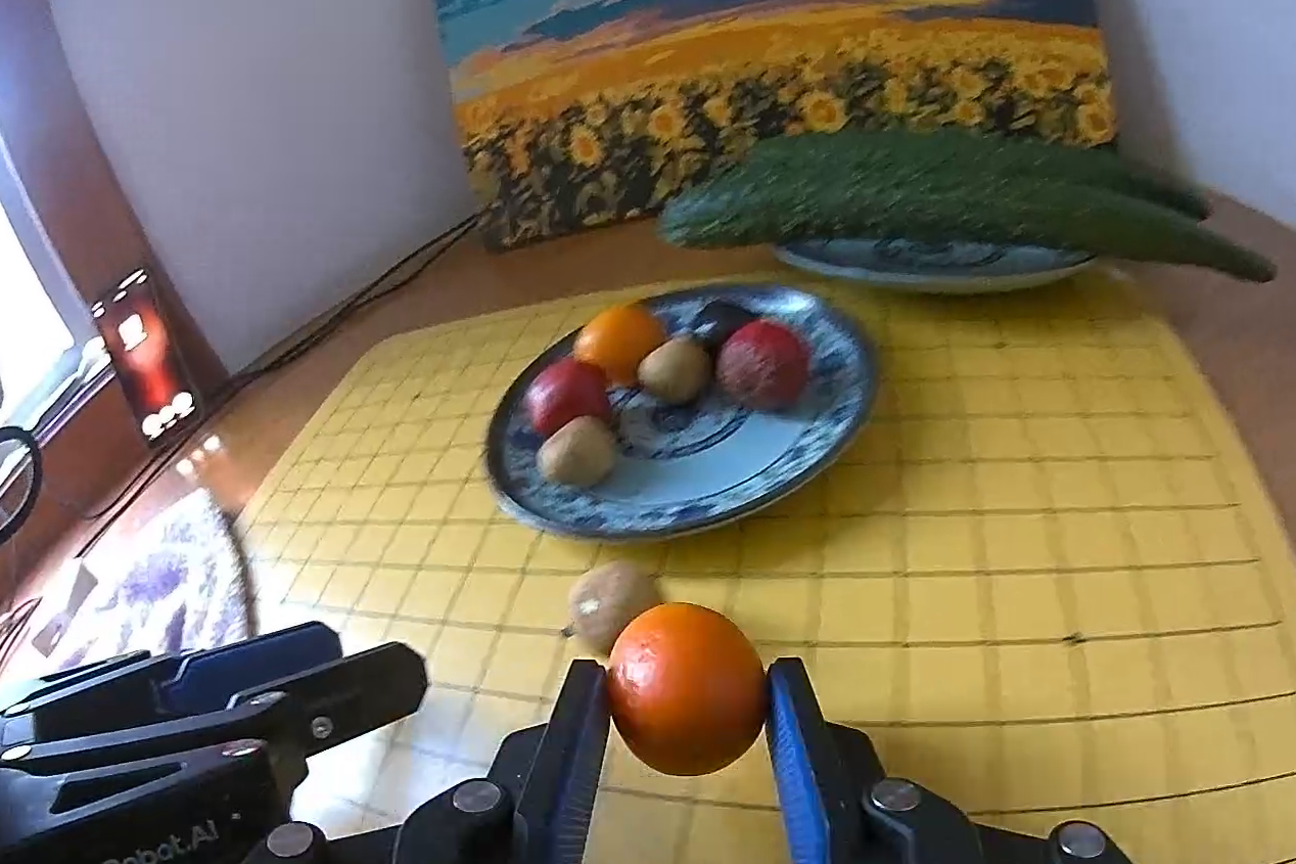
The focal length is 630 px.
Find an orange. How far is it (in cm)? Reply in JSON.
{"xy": [686, 675], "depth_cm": 11.0}
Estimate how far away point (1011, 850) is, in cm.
6.8
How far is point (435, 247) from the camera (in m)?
0.514
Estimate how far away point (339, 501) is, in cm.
26.5
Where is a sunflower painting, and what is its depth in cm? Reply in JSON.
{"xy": [651, 1], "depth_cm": 33.9}
